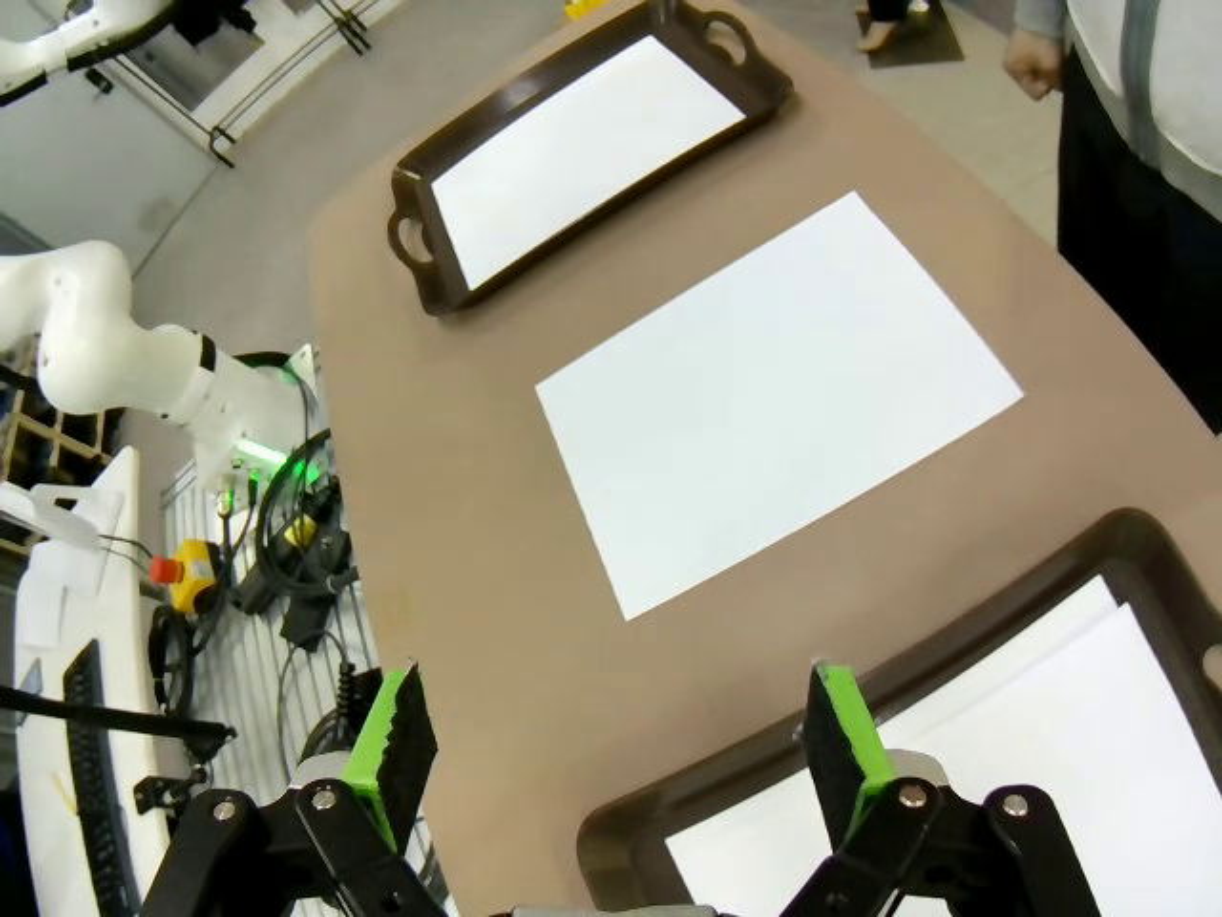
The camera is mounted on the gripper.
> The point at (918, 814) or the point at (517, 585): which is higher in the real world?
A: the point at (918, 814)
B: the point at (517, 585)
A
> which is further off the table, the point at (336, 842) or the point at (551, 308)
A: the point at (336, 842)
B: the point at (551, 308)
A
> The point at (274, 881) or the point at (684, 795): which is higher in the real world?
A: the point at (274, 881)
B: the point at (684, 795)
A
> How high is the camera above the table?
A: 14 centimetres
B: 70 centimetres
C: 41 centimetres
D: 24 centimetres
C
